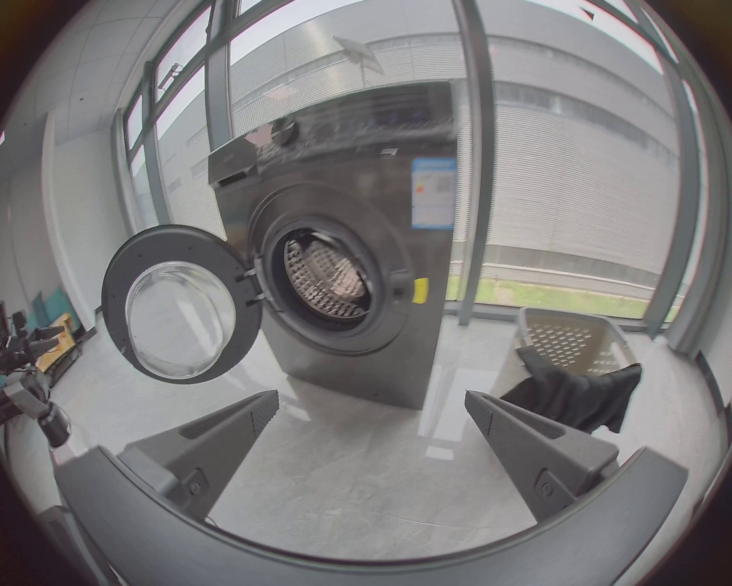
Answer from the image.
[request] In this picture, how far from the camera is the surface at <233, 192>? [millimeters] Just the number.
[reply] 392
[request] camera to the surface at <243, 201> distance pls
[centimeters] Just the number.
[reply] 39.6
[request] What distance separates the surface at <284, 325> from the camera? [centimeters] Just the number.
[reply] 58.3
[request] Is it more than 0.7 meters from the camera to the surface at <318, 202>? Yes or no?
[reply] No
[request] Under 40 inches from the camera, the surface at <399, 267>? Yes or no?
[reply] Yes
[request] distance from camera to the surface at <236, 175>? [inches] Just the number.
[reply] 14.3
